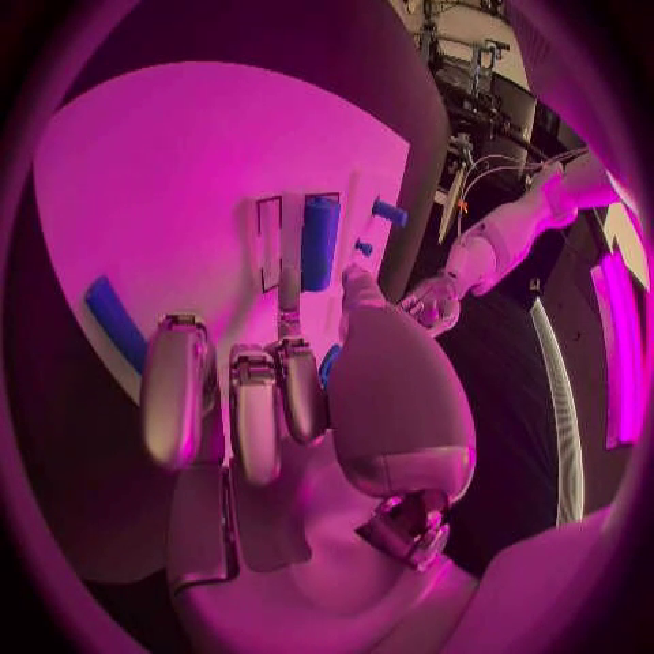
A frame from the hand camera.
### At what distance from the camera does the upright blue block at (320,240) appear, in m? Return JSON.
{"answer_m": 0.130}

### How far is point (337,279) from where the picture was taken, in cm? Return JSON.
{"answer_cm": 23.0}

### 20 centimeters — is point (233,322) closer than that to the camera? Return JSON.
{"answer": true}

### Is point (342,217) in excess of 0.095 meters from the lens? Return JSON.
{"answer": true}

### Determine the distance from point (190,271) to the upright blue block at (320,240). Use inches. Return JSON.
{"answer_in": 3.6}

